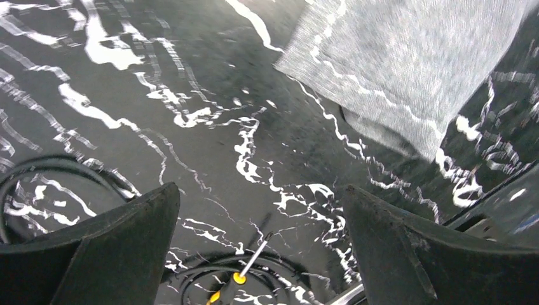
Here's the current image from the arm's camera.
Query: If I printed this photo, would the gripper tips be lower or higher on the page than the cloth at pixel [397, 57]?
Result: In the photo, the gripper tips appear lower than the cloth at pixel [397, 57].
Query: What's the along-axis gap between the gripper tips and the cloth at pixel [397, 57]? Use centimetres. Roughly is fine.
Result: The cloth at pixel [397, 57]: 9 cm.
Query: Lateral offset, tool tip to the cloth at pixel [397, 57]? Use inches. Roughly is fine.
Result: 4 in to the right to line up with the cloth at pixel [397, 57].
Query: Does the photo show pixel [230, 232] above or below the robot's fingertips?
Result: In the photo, pixel [230, 232] is below the robot's fingertips.
